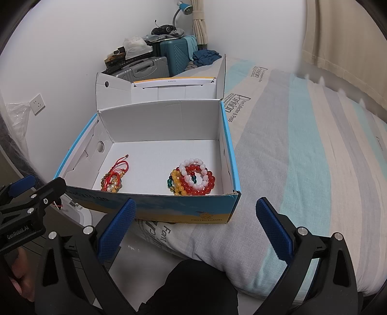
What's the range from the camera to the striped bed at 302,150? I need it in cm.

Approx. 36.4 centimetres.

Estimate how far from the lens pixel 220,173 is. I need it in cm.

Approx. 32.6 centimetres.

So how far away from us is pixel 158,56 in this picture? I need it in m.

Approx. 0.891 metres.

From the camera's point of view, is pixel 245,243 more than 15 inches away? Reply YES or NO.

NO.

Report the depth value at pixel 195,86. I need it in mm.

Approx. 517 millimetres.

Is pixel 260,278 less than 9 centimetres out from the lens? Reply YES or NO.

NO.

